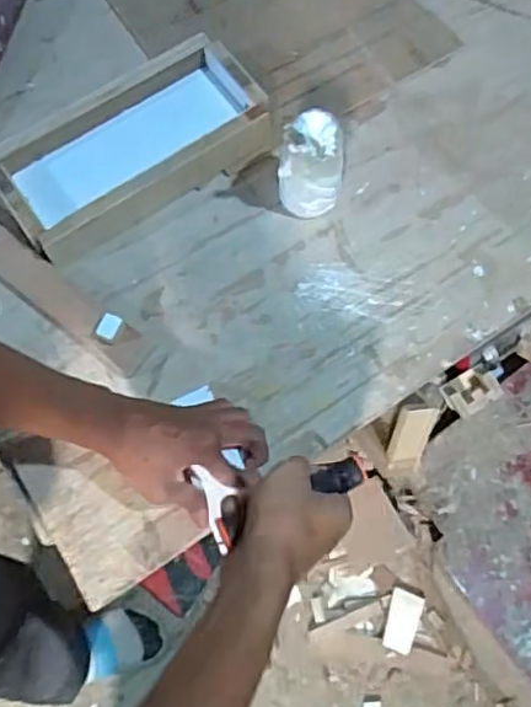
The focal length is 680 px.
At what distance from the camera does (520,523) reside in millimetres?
1173

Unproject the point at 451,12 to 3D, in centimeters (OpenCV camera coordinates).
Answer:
(21.8, -40.1, 77.7)

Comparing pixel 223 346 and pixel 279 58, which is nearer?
pixel 223 346

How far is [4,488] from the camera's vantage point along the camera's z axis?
1.308 meters

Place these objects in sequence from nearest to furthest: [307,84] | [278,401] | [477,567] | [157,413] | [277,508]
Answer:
[277,508] → [157,413] → [278,401] → [307,84] → [477,567]

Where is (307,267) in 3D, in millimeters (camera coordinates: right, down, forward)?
(43, -90, 695)

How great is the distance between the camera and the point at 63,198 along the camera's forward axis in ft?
2.375

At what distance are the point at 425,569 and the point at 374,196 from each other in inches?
29.88

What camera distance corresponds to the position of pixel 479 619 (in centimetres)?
113.6

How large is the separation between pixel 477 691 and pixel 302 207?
913 mm

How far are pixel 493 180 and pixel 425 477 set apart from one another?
61.5cm

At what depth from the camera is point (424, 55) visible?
29.88 inches

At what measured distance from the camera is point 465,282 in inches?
27.16

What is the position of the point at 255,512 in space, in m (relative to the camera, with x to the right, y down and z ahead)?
(-0.007, 0.099, 0.444)

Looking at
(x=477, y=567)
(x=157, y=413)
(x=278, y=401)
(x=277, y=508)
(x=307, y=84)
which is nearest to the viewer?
(x=277, y=508)

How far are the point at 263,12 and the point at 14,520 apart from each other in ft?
3.263

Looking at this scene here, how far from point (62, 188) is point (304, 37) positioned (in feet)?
1.080

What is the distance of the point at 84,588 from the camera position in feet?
1.978

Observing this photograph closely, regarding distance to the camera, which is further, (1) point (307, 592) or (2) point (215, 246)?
(1) point (307, 592)

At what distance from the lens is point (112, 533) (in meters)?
0.615

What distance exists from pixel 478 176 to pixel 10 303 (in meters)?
0.507

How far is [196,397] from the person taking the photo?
2.073ft

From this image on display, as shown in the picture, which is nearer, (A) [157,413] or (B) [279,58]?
(A) [157,413]
